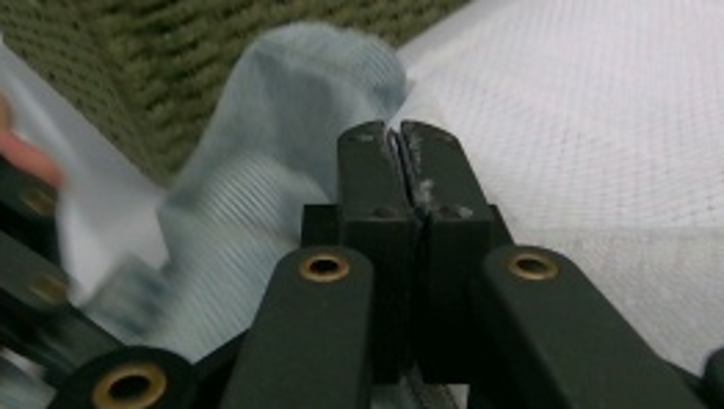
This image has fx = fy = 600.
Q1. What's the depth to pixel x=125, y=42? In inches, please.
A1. 9.7

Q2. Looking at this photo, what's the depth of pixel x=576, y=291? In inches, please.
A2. 2.8

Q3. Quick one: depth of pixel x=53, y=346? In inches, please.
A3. 4.7

